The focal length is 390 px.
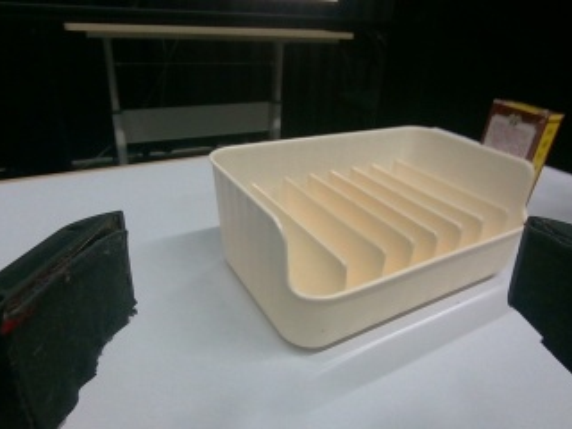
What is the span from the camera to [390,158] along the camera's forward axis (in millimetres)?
386

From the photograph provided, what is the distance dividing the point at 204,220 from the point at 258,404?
210mm

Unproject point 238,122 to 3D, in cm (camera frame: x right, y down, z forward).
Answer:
(-24.7, -48.0, 202.6)

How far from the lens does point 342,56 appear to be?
2.02 m

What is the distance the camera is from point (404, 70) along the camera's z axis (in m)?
1.46

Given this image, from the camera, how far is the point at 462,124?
117.9cm

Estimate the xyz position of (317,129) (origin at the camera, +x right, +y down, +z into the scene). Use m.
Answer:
(0.175, -0.478, 2.186)

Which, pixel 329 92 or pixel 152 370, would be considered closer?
pixel 152 370

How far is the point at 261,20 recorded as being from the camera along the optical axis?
1380 millimetres

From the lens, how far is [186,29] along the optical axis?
1.22m

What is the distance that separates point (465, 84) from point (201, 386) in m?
1.20

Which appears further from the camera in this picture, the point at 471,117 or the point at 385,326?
the point at 471,117

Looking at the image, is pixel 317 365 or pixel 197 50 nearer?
pixel 317 365

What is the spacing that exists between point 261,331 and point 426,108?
1.28m

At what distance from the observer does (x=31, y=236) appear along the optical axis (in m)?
0.34

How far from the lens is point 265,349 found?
247mm

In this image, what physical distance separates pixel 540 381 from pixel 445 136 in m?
0.21
